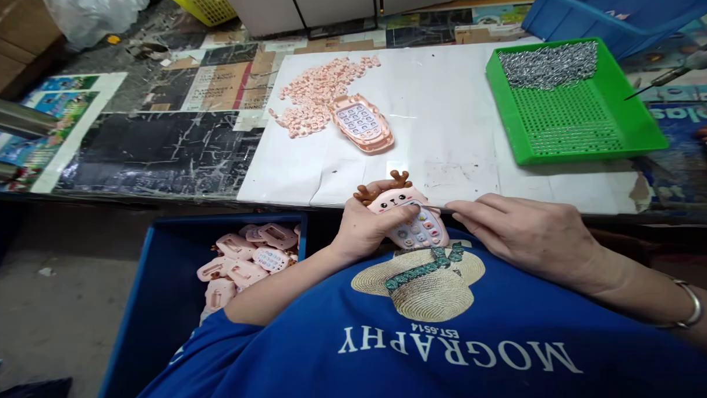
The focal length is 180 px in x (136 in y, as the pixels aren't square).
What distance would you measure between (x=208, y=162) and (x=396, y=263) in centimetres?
37.9

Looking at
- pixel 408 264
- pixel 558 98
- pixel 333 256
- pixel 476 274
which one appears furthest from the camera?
pixel 558 98

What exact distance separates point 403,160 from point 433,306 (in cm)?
23.5

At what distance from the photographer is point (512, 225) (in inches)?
5.21

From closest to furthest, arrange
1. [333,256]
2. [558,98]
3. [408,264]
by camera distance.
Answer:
[408,264]
[333,256]
[558,98]

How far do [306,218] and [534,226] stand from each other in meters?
0.403

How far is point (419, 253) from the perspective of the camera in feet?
0.633

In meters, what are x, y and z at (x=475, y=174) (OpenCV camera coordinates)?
(0.174, -0.046, 0.244)

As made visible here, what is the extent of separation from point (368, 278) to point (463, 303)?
0.266 ft

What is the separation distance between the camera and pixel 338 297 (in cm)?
16.0

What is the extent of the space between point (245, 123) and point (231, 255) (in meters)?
0.483

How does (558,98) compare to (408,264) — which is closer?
(408,264)

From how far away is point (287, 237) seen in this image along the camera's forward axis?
0.570m

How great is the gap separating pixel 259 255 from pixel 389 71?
26.07 inches

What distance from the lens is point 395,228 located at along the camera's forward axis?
0.205m

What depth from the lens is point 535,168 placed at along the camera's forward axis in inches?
8.77

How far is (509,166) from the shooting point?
236 mm

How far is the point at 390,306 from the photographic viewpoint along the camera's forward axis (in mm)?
140

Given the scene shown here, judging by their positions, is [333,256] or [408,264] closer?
[408,264]

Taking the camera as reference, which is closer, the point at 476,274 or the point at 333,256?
the point at 476,274

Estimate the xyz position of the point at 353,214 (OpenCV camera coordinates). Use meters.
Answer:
(0.001, 0.023, 0.204)

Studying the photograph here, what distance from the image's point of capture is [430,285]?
154 millimetres

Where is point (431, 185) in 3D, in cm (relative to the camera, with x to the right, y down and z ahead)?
(11.2, -2.6, 25.2)
